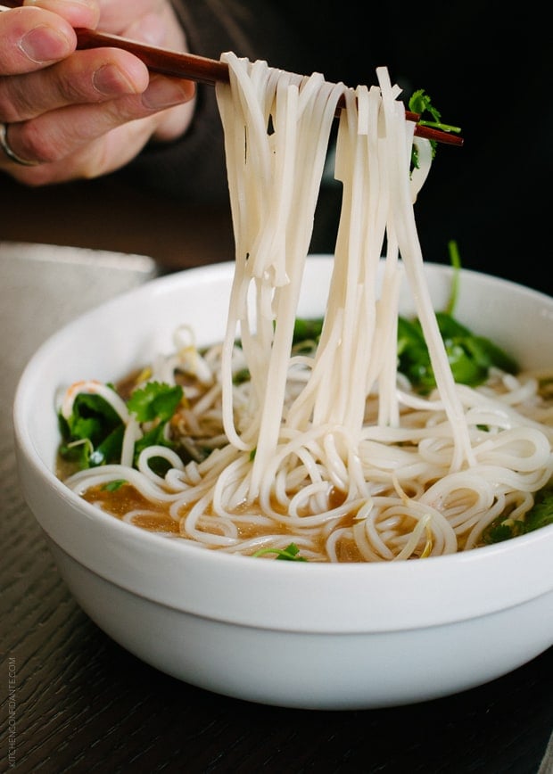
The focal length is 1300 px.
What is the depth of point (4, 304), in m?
0.599
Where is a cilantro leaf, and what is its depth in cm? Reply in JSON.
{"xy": [155, 401], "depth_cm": 46.7}
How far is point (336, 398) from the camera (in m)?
0.432
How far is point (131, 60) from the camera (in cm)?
39.1
